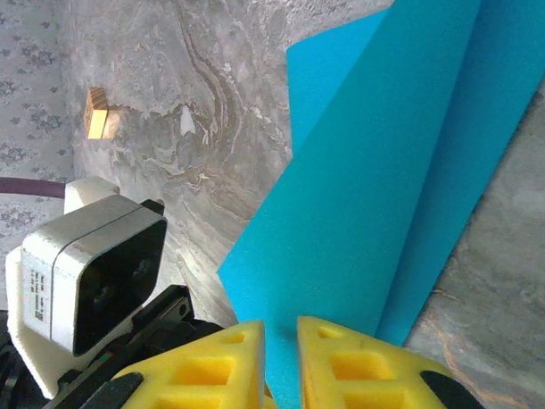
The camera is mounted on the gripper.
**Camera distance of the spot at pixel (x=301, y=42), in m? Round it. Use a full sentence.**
The spot at pixel (x=301, y=42) has a depth from the camera of 0.12 m.

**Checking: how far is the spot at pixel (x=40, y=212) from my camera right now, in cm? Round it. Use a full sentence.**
Seen from the camera, the spot at pixel (x=40, y=212) lies at a depth of 64 cm.

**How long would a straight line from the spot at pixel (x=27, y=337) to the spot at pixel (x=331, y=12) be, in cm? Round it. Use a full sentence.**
As the crow flies, the spot at pixel (x=27, y=337) to the spot at pixel (x=331, y=12) is 15 cm.

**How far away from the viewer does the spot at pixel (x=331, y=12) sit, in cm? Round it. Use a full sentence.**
Along the camera's viewing axis, the spot at pixel (x=331, y=12) is 11 cm out.

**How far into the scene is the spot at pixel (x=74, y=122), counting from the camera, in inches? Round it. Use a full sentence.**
The estimated depth of the spot at pixel (x=74, y=122) from the camera is 22 in.

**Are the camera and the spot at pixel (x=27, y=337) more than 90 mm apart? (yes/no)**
Yes

